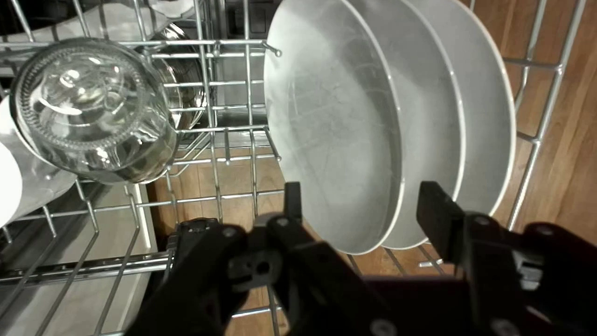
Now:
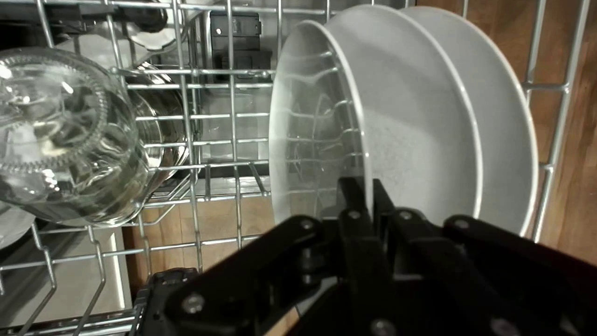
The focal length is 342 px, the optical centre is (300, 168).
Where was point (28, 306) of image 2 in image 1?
[71, 246]
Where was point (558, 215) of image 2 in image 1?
[567, 171]
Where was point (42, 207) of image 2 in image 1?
[93, 174]
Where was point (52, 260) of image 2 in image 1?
[93, 209]
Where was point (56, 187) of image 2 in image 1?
[107, 160]
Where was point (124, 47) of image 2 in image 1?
[146, 15]
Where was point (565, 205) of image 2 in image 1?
[576, 161]
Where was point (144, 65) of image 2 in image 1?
[164, 30]
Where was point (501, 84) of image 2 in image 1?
[490, 72]
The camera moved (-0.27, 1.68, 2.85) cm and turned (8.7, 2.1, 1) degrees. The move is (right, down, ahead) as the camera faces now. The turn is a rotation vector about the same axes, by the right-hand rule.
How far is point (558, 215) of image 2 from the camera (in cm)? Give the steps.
Same point in image 1: (567, 171)
Lens distortion: small
Corrected for the turn = (567, 171) rotated by (-8.7, -2.1, -1) degrees = (551, 218)
Shift in x = 551 - 558 = -7 px, too small to triangulate
Depth by eye ≈ 121.3 cm
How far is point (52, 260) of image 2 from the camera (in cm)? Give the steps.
Same point in image 1: (93, 209)
Lens distortion: small
Corrected for the turn = (93, 209) rotated by (-8.7, -2.1, -1) degrees = (70, 269)
Shift in x = 70 - 52 = 18 px
Pixels from centre = 70 - 300 = -230 px
Depth = (focal length · move right - pixels from centre · move ahead) / shift = (342 · (-0.27) - (-230) · 2.85) / 18 = (-92.34 - (-655.5)) / 18 = 563.16 / 18 = 31.3 cm
